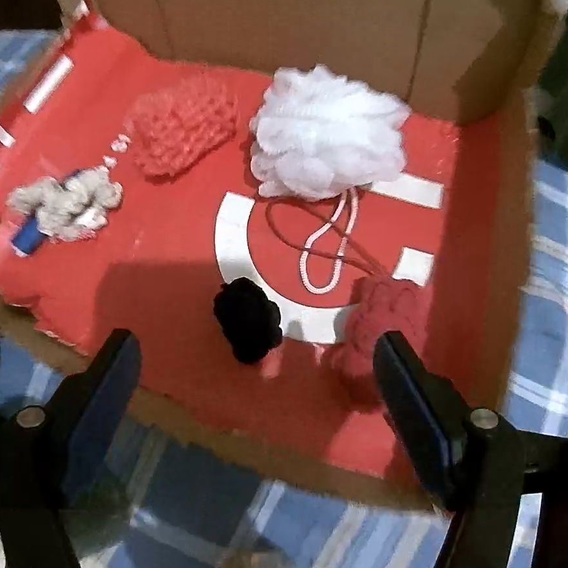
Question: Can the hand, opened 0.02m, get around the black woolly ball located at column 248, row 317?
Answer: No.

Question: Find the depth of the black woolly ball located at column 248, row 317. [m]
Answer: It's 0.196m away.

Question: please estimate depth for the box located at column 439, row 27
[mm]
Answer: It's roughly 214mm from the lens.

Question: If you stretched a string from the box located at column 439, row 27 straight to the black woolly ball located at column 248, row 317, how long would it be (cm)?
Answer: Best guess: 21.4cm.

